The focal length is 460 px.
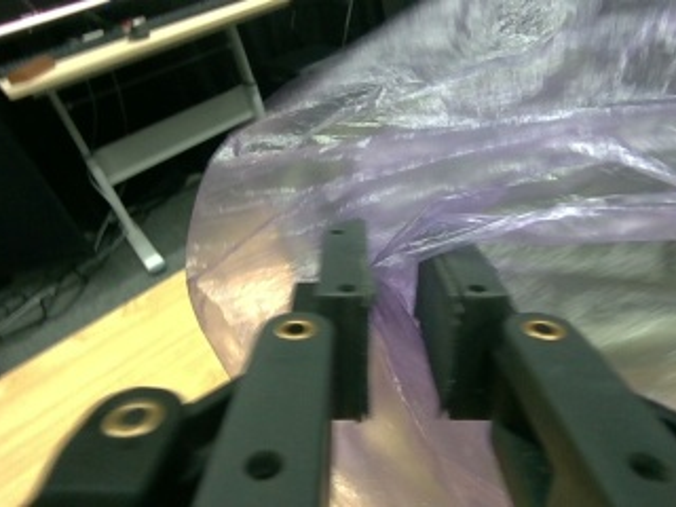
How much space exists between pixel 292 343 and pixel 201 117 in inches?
84.73

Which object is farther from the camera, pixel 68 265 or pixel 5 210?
pixel 68 265

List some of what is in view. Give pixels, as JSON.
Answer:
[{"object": "bag", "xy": [541, 159]}]

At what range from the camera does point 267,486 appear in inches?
1.81

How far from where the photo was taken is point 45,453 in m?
0.379

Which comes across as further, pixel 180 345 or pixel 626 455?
pixel 180 345

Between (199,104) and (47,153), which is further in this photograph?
(199,104)

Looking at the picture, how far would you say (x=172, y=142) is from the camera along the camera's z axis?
198.3cm

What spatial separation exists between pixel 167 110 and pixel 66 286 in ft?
2.797

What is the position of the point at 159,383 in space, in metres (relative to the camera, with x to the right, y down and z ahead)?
(-0.157, 0.115, 0.410)

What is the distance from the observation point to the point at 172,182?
2.220 meters

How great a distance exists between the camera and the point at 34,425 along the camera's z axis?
1.332ft

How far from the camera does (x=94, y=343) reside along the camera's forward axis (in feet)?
1.563

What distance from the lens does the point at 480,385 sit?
0.081m

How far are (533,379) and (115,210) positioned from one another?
2.058 metres

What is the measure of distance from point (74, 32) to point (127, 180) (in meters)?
0.623

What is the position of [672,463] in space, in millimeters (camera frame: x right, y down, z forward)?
(35, 22, 46)

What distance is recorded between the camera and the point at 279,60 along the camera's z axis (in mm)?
2087
